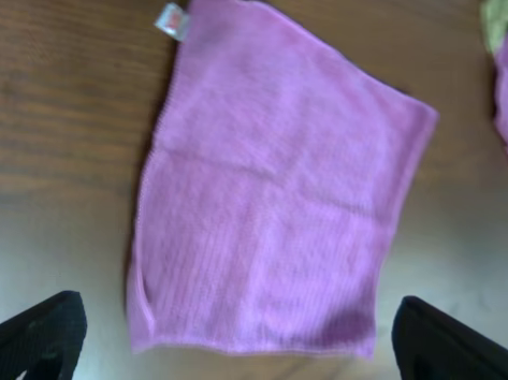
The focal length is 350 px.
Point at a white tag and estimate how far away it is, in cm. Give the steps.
Pixel: (173, 19)
Edge pixels: (162, 13), (186, 29)
Size in the image = sqrt((186 - 162)**2 + (29 - 13)**2) = 29 px
Actual size ~ 2.1 cm
Distance = focal length * actual size / size in the image = 350 * 2.1 / 29 = 25.3 cm
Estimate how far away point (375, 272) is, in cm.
39.4
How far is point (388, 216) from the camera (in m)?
0.395
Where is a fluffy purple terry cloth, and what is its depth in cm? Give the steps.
Pixel: (290, 139)
Edge pixels: (232, 353), (318, 40)
Size in the image = sqrt((318 - 232)**2 + (353 - 40)**2) = 325 px
Actual size ~ 30.3 cm
Distance = focal length * actual size / size in the image = 350 * 30.3 / 325 = 32.6 cm
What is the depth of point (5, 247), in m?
0.230
